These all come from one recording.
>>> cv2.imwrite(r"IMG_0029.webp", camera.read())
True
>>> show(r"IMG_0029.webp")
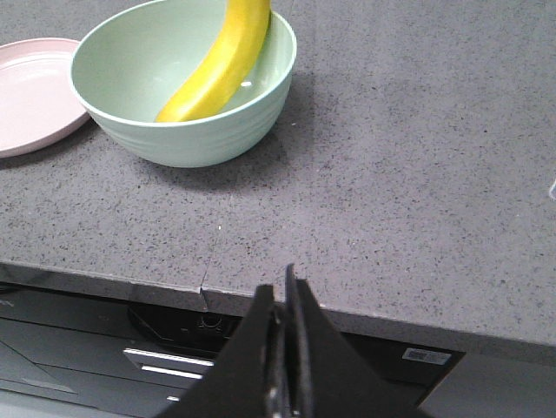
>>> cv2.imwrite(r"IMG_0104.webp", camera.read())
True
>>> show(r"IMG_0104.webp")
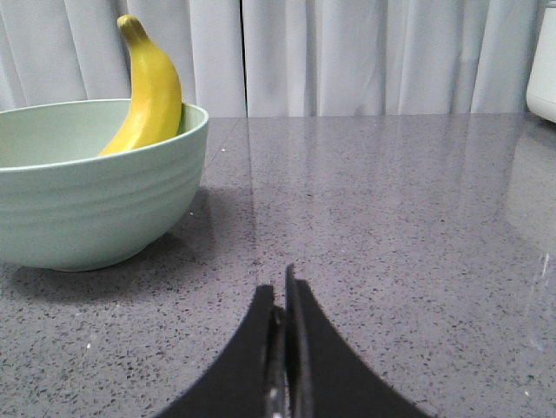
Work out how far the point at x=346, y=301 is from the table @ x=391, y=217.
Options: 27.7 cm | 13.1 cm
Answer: 13.1 cm
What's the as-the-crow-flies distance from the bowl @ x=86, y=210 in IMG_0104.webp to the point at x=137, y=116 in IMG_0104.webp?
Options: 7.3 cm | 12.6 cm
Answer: 12.6 cm
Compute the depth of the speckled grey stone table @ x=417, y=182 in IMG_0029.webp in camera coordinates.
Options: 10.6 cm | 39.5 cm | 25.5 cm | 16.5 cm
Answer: 39.5 cm
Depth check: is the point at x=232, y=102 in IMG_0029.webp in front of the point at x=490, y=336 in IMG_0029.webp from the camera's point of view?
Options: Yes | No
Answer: No
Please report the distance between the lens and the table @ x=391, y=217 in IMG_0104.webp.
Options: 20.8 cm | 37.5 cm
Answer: 37.5 cm
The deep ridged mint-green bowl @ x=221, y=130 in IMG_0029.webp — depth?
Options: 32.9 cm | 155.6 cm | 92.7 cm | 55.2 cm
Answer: 32.9 cm
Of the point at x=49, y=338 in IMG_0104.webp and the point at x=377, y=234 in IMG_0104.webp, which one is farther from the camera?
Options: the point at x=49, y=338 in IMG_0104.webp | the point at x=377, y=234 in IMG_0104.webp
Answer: the point at x=377, y=234 in IMG_0104.webp
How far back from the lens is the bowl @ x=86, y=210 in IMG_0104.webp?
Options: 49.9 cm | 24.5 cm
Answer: 24.5 cm
